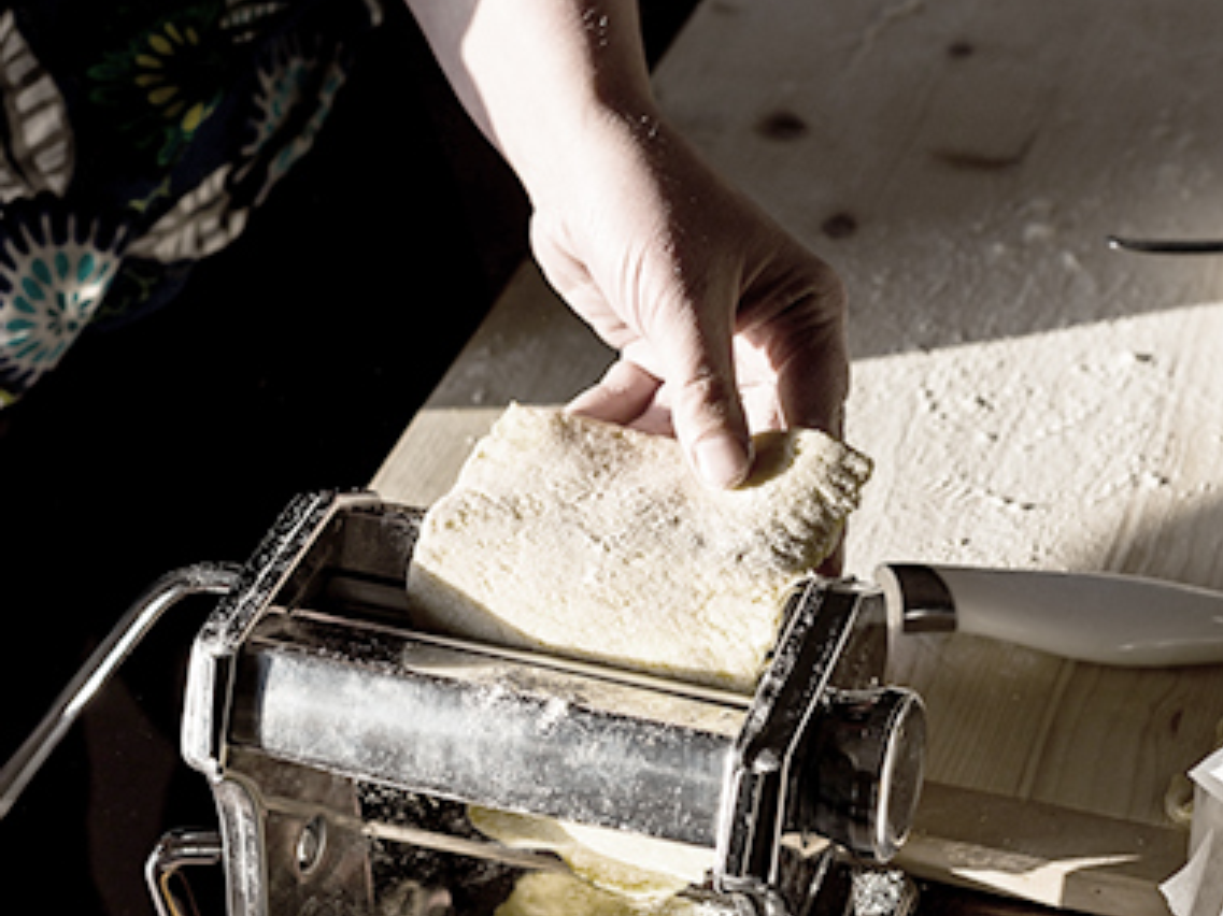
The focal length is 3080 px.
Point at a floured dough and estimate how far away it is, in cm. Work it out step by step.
Location: (630, 546)
Edges: (414, 553), (837, 540)
Apparent size = √((837 − 414)² + (553 − 540)²) = 423 px
Real size ≈ 12.7 cm
Distance from the camera = focal length × real size / apparent size = 3080 × 12.7 / 423 = 92.5 cm
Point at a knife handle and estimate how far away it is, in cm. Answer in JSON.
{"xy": [1069, 614], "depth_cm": 103.3}
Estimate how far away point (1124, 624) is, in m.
1.03
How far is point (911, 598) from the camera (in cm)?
104.0
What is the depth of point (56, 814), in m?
1.22
